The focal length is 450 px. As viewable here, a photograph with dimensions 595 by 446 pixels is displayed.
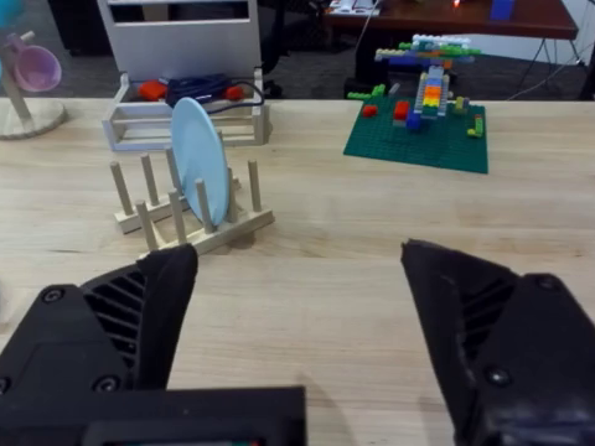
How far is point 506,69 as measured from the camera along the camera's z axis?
2727 millimetres

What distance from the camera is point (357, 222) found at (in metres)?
0.437

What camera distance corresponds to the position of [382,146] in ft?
1.756

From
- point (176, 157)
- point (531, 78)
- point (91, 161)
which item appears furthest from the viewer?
point (531, 78)

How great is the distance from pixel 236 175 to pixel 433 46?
0.268m

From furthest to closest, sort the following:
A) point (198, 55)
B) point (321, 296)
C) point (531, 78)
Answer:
point (531, 78) → point (198, 55) → point (321, 296)

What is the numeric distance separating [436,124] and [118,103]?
0.393 m

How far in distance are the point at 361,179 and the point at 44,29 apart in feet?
13.058

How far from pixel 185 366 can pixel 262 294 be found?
0.082 metres

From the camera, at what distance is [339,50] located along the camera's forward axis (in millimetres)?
3089

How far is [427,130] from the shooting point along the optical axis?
0.556 meters

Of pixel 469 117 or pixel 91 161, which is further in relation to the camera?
pixel 469 117

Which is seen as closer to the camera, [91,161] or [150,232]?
[150,232]

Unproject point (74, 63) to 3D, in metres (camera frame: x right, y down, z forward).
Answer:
(-1.511, -1.084, 3.059)

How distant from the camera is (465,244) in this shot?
1.349 ft

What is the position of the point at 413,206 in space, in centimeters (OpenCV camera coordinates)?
(11.6, -1.7, 45.5)

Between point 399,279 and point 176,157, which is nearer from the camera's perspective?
point 399,279

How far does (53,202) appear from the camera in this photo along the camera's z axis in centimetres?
47.0

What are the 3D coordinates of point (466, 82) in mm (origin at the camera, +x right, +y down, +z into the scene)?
(974, -812, 2603)

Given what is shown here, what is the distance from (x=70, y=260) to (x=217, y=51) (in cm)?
31.3

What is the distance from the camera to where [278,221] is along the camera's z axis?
1.445 ft

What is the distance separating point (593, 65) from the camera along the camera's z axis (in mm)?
2099

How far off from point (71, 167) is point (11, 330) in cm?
22.7
